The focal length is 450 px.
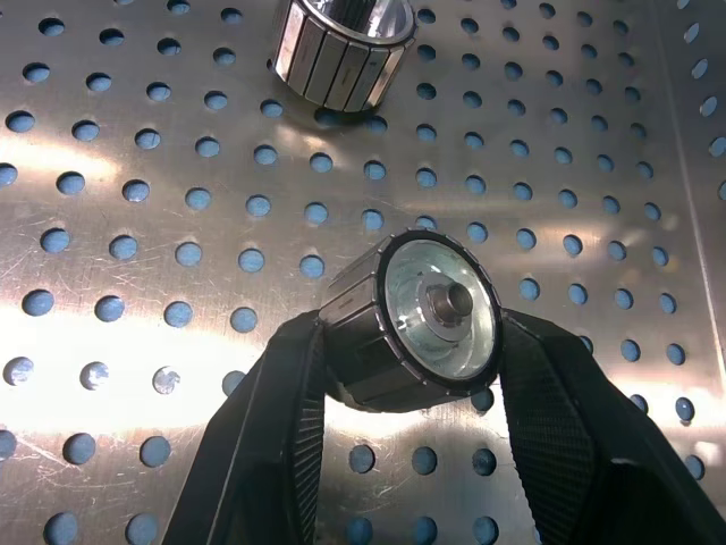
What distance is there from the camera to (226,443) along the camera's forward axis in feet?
0.201

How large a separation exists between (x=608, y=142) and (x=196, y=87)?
16.1cm

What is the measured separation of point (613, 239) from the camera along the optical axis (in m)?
0.167

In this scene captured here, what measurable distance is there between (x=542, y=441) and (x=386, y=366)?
29mm

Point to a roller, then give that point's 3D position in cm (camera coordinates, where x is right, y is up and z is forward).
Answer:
(414, 323), at (1.1, -1.0, 8.6)

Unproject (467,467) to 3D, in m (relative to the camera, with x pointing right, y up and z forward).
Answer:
(0.032, -0.056, 0.127)

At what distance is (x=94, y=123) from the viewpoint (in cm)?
13.5

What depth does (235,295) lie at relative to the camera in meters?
0.127

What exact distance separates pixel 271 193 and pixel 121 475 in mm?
87

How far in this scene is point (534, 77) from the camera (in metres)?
0.184

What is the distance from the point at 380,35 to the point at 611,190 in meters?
0.109

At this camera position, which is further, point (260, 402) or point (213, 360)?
point (213, 360)

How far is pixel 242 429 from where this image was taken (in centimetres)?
6.3

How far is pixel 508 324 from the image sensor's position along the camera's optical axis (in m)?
0.090

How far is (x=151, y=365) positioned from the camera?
0.117 m

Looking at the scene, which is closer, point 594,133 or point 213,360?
point 213,360

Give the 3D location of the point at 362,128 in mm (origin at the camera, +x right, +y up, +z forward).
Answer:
(2, 50, 156)
